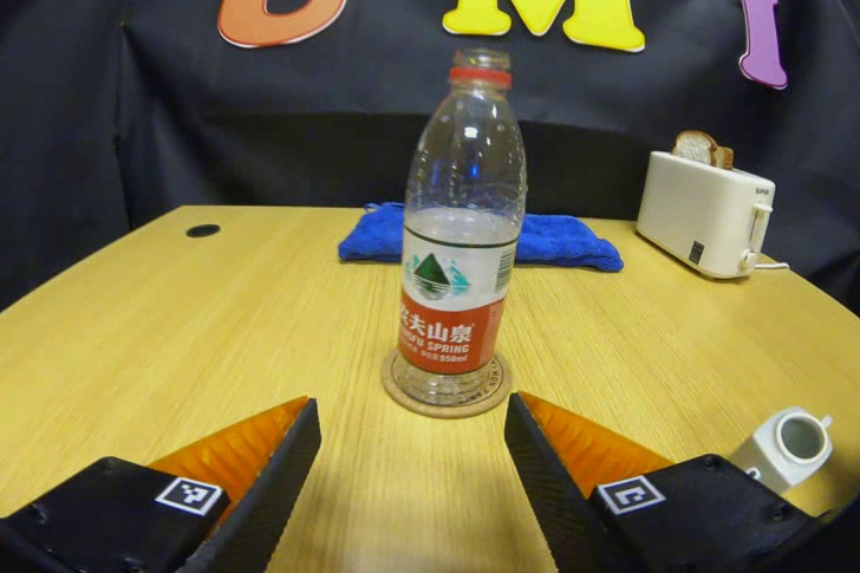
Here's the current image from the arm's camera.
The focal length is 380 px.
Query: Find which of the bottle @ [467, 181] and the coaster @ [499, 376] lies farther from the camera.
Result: The coaster is further.
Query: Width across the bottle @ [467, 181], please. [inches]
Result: Roughly 2.2in.
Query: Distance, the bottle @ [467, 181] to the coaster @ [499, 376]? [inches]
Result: Around 5.9in, point to point.
